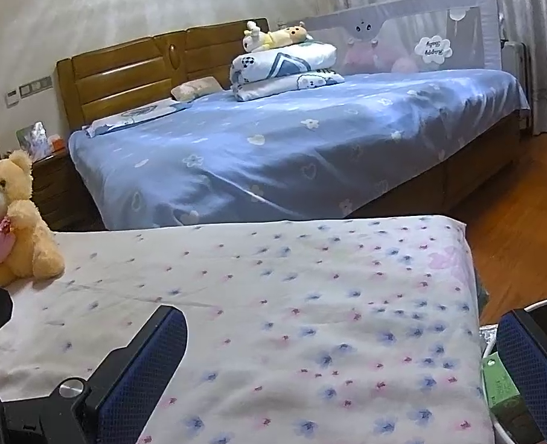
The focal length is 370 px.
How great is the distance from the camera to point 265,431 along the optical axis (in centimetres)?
23.1

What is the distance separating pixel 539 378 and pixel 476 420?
0.525 ft

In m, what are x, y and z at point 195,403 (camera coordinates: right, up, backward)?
(-0.066, -0.142, -0.266)

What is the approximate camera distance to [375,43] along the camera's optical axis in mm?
2139

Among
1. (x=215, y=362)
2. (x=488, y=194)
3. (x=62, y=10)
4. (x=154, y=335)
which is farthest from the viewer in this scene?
(x=62, y=10)

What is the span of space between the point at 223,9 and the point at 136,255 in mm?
2833

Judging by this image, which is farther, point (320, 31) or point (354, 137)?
point (320, 31)

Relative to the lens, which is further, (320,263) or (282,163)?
(282,163)

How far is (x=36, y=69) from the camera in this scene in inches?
81.21

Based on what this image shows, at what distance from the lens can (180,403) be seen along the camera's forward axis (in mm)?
267

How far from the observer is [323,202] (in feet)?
2.805

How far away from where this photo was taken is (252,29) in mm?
1913

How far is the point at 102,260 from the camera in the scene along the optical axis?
534 mm

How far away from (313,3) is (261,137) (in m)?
3.012

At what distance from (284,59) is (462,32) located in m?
0.991

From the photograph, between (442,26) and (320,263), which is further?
(442,26)

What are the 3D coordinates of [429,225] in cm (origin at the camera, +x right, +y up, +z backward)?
(18.8, -0.5, -42.4)

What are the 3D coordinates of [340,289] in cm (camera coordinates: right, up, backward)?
(6.4, -6.6, -35.6)

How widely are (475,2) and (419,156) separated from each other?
1218 mm

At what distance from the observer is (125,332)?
1.205ft

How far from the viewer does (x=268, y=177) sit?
777 mm

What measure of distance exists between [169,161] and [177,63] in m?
2.153

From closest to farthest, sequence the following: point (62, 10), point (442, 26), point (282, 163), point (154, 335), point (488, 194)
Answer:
1. point (154, 335)
2. point (282, 163)
3. point (488, 194)
4. point (442, 26)
5. point (62, 10)
